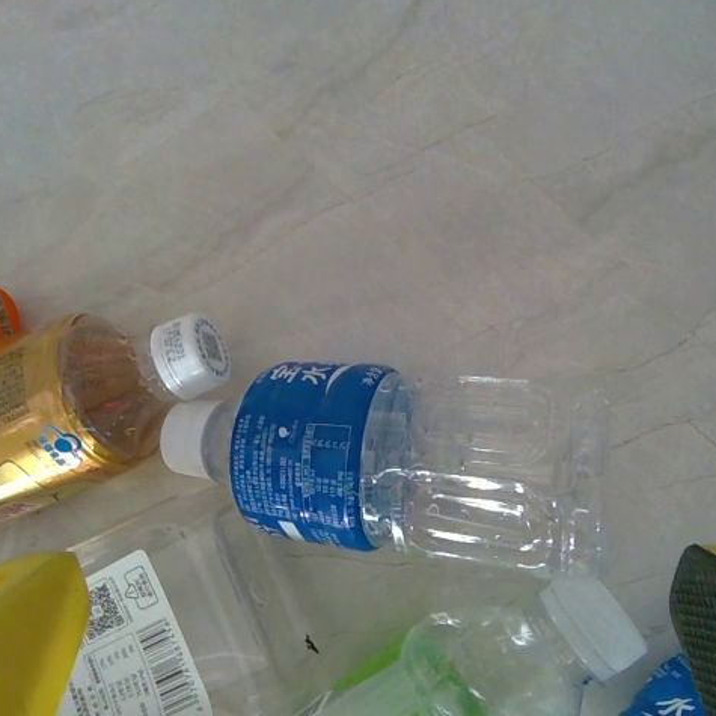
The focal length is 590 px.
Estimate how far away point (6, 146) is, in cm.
30.1
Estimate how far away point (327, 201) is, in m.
0.26
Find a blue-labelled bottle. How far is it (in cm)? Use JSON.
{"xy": [348, 455], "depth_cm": 18.1}
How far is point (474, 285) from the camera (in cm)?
24.2
